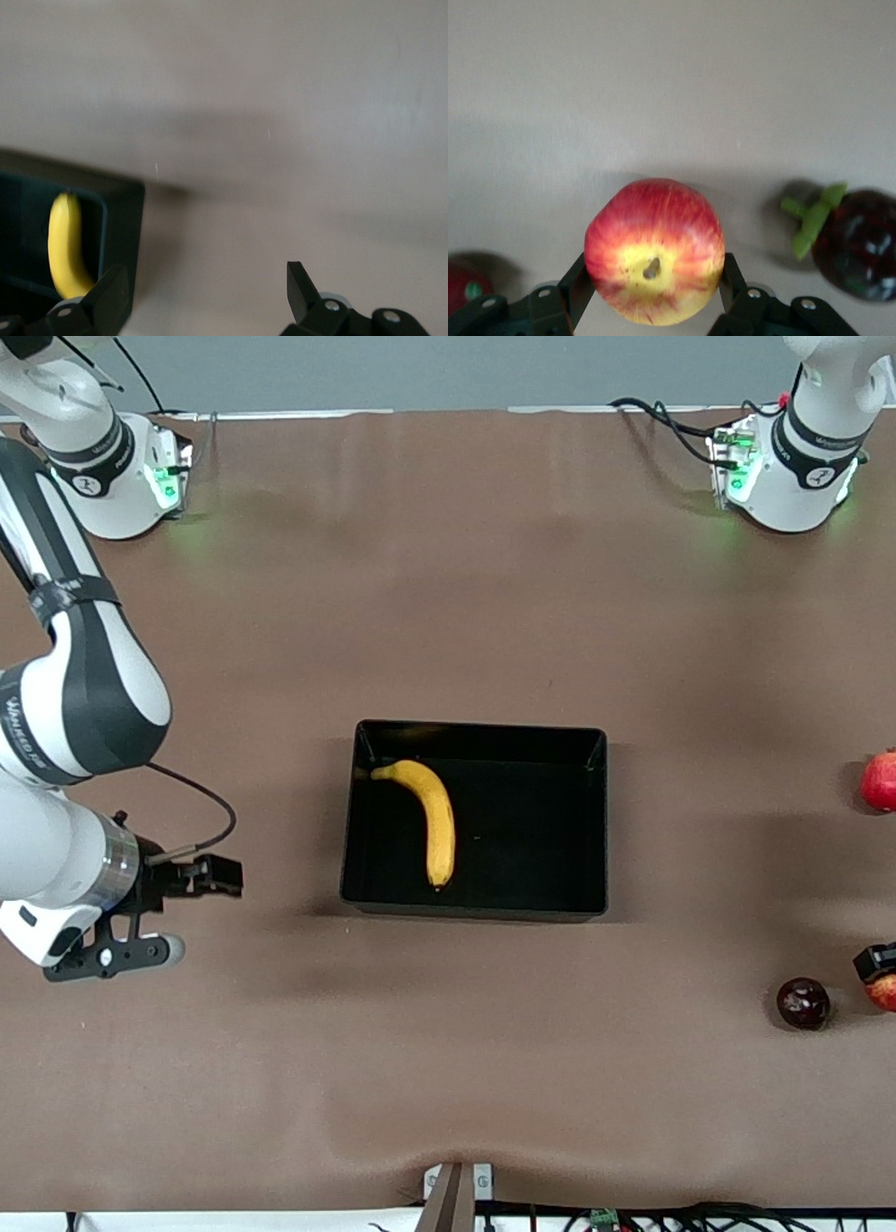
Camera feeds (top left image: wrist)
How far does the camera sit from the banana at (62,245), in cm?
36.1
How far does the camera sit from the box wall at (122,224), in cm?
31.7
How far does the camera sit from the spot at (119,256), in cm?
32.8
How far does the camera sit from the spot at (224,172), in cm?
34.4
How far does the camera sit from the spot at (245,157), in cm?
33.5
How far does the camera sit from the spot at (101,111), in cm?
36.4
